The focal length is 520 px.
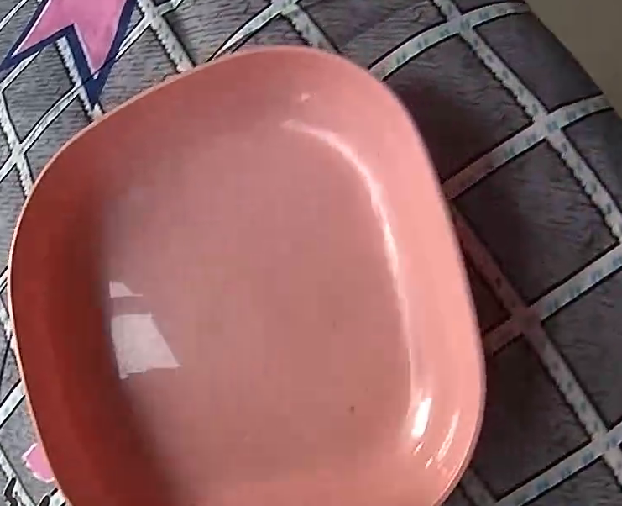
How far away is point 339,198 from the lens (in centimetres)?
19.2

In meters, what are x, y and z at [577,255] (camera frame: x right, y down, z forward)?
(0.093, -0.002, 0.167)

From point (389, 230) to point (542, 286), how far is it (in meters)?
0.058

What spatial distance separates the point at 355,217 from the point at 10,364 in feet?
0.647

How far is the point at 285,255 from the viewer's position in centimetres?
19.5

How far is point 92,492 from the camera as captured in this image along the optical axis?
0.616 feet

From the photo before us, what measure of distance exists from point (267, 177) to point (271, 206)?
0.038 ft

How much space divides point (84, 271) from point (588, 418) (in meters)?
0.213

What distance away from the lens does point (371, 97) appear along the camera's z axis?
0.555 feet

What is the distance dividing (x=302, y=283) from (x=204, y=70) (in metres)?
0.089

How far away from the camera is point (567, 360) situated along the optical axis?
6.39 inches

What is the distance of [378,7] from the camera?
0.658 feet

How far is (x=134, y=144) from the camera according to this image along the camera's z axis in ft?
0.666

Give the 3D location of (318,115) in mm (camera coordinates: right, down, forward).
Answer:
(1, -52, 191)

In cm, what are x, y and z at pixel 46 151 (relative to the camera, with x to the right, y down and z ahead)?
(-14.0, -5.9, 24.5)

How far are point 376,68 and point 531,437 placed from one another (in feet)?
0.500

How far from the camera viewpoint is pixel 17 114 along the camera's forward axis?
0.255m

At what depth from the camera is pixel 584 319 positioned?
0.163 metres
